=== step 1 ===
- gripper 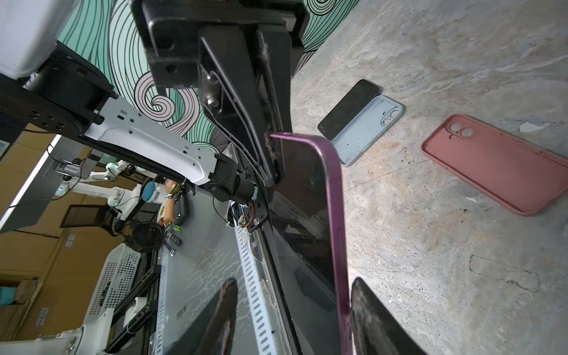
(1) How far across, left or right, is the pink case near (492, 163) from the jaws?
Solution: 10.7 inches to the right
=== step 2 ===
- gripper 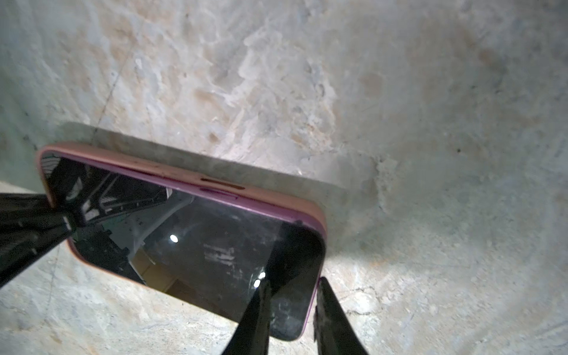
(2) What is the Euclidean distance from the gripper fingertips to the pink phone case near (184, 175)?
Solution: 2.8 inches
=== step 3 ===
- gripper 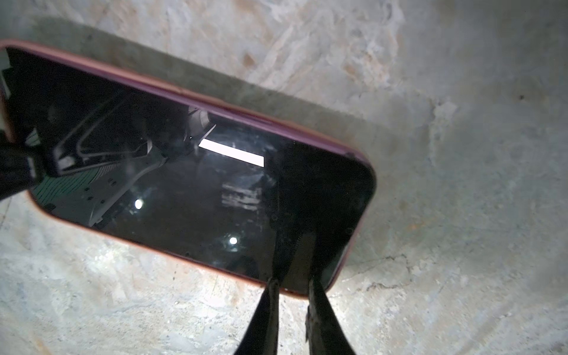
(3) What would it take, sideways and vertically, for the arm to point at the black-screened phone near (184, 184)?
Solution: 1.7 inches to the left, 1.8 inches up
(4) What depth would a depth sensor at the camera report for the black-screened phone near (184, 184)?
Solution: 3.3 inches
